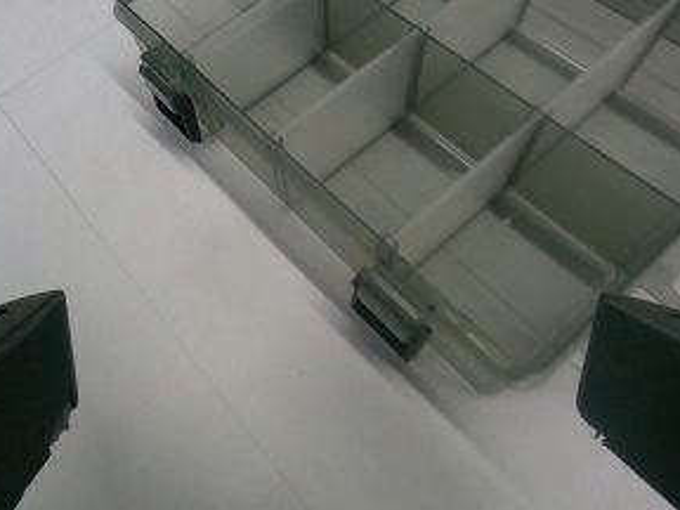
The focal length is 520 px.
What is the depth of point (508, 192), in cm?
18.4
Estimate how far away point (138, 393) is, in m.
0.175
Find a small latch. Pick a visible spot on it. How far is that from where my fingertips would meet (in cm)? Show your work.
Where the fingertips would meet: pixel (318, 312), depth: about 11.2 cm
Small latch: pixel (381, 305), depth: about 14.8 cm
Ahead = object depth - fingertip depth = 14.8 - 11.2 = 3.6 cm
Right of the fingertips: about 2.1 cm
Down from the fingertips: about 0.0 cm
Straight-line distance = sqrt(ahead^2 + right^2 + down^2) = sqrt(3.6^2 + 2.1^2 + 0.0^2) = 4.2 cm
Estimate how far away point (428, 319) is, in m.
0.140
